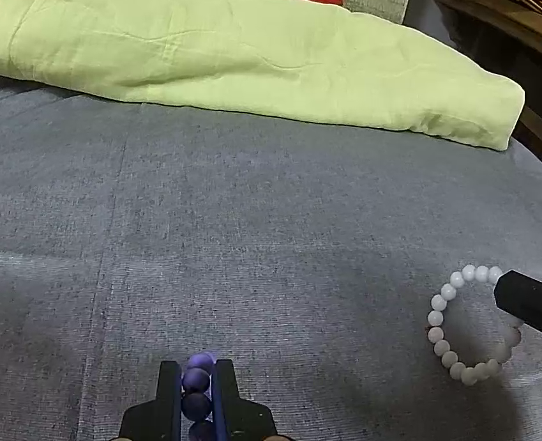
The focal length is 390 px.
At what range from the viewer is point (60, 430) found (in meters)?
0.131

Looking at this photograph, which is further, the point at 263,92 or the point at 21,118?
the point at 263,92

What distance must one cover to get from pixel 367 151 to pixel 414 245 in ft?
0.434

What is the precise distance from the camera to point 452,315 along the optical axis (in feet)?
0.773

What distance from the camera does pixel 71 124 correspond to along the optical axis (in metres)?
0.315

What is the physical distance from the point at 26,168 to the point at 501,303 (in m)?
0.324

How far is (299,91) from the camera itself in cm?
40.3

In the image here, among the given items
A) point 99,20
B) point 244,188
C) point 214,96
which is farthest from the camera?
point 214,96

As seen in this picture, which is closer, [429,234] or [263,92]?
[429,234]

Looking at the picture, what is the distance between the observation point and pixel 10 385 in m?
0.139

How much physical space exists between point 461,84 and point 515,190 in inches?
5.70

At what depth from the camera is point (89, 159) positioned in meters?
0.280

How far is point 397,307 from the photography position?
229 millimetres

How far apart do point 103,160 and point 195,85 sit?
14.1 cm

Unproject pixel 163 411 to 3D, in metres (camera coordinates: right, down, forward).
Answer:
(-0.026, 0.048, 0.087)

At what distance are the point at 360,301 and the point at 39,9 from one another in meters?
0.376

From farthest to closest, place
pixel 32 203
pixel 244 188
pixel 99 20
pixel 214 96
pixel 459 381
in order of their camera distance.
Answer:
pixel 214 96
pixel 99 20
pixel 244 188
pixel 32 203
pixel 459 381

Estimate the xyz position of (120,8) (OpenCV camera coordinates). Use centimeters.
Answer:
(-13.5, -21.5, 32.7)

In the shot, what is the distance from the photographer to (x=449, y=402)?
7.31 inches

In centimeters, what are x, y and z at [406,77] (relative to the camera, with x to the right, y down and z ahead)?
(16.9, -17.3, 43.3)

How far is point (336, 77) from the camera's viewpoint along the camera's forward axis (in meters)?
0.420

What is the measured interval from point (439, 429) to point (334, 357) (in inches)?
2.82

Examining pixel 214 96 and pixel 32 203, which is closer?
pixel 32 203
